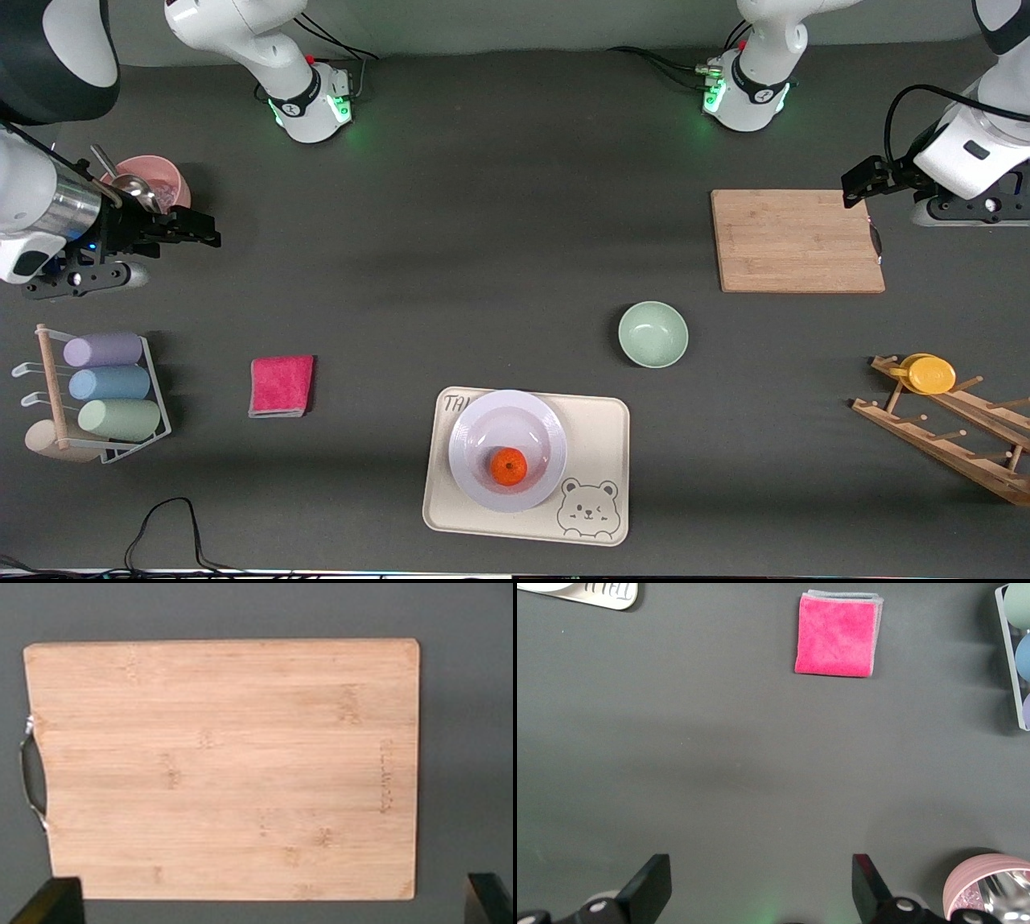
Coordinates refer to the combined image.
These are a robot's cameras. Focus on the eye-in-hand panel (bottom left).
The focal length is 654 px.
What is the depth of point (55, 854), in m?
0.589
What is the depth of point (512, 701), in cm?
55.4
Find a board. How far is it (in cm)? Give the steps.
Pixel: (224, 765)
Edge pixels: (44, 773), (416, 769)
Size in pixels = √((416 - 44)² + (773 - 769)²) = 372 px
True size ≈ 32.6 cm
Depth = focal length × true size / size in pixels = 654 × 32.6 / 372 = 57.3 cm
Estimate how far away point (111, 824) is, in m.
0.580
